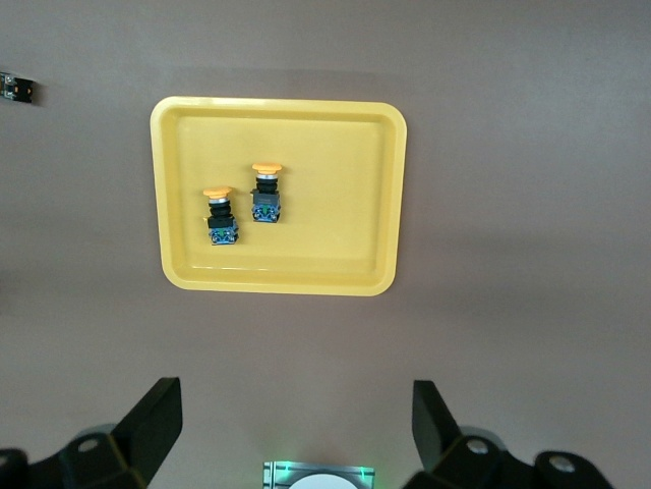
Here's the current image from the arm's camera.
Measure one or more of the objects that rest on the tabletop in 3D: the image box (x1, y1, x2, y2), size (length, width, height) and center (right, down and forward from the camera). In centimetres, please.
yellow tray: [151, 97, 407, 295], [33.4, 26.5, 2.4], [-6.5, -6.1, 55.1] cm

